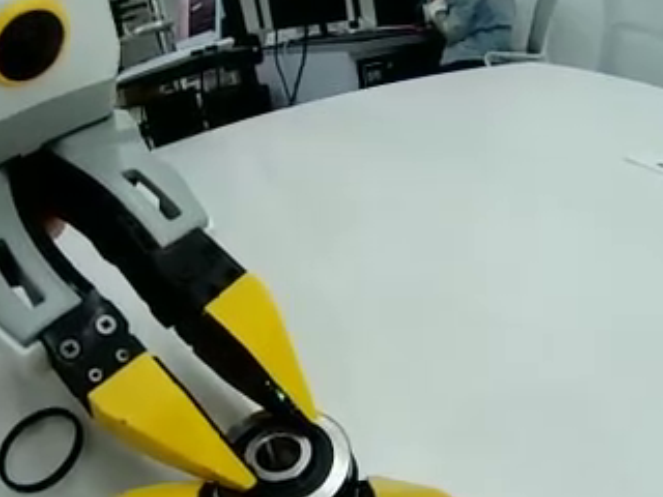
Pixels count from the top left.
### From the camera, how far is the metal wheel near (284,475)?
Estimated at 0.110 m.

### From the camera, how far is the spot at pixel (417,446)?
Estimated at 0.133 m.

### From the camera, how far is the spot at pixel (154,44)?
Estimated at 3.410 m.

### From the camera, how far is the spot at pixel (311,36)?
Estimated at 2.443 m.

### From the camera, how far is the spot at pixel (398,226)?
Estimated at 0.268 m.

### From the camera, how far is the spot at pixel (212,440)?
Estimated at 0.102 m.

